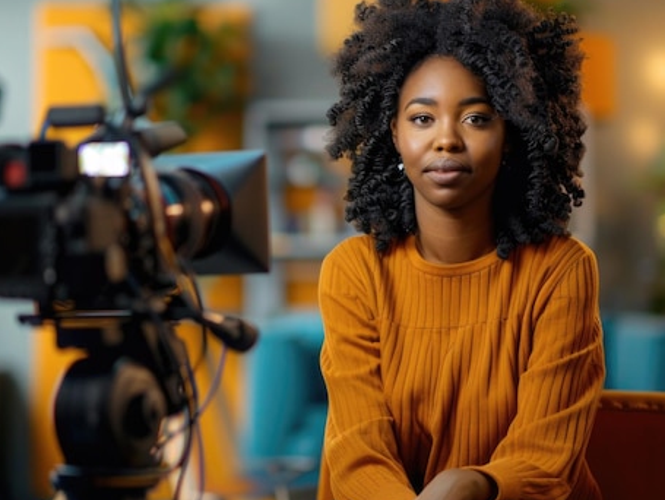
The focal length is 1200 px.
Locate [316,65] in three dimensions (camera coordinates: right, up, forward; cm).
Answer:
(-7, 75, 490)

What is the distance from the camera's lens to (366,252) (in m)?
1.54

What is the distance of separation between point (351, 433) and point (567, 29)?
57cm

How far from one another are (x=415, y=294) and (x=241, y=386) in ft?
10.4

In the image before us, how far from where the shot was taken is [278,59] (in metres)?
4.90

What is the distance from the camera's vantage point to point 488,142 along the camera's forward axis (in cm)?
142

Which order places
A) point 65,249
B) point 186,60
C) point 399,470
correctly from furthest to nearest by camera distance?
point 186,60
point 399,470
point 65,249

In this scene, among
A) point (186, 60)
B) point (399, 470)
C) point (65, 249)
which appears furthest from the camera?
point (186, 60)

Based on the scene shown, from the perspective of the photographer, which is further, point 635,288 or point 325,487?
point 635,288

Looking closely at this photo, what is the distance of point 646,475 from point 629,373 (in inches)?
88.1

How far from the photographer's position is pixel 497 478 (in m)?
1.31

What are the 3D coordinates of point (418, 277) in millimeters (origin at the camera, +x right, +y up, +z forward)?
(107, -34, 1487)

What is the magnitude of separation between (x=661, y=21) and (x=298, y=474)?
2.86 meters

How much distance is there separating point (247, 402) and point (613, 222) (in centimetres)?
190

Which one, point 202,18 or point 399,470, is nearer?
point 399,470

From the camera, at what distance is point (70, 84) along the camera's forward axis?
4638mm

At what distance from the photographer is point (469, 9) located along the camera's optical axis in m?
1.47

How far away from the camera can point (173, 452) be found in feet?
7.36

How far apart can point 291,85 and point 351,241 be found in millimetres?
3421

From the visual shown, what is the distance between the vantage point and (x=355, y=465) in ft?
4.59

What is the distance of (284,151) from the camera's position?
482 cm

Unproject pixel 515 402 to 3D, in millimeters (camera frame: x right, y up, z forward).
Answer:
(218, -182, 1431)

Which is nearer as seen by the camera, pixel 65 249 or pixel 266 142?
pixel 65 249
